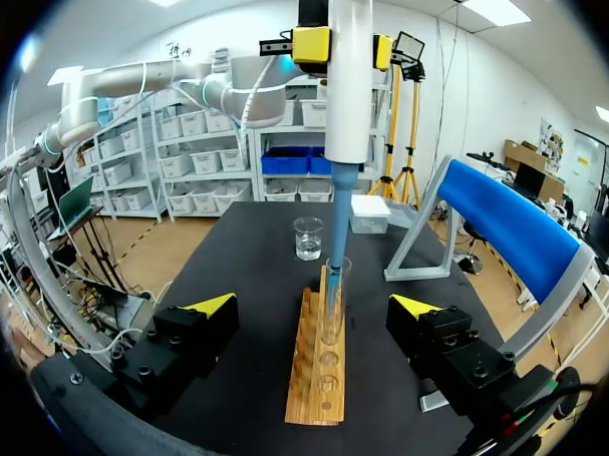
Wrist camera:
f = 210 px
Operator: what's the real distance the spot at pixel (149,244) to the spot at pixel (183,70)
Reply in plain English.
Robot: The distance of the spot at pixel (149,244) from the spot at pixel (183,70) is about 201.4 centimetres.
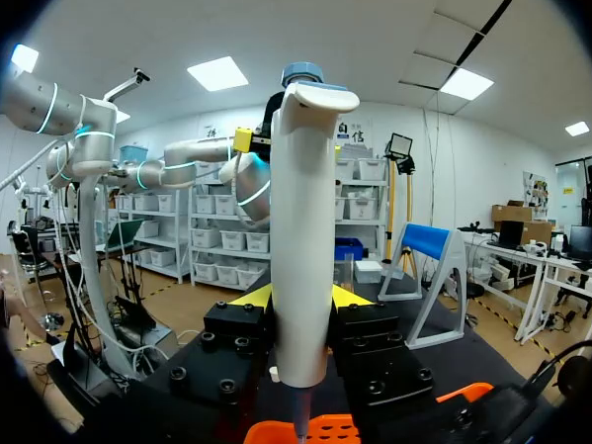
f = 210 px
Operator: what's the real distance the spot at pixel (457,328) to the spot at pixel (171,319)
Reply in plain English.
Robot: The distance of the spot at pixel (457,328) from the spot at pixel (171,319) is about 209.5 centimetres.
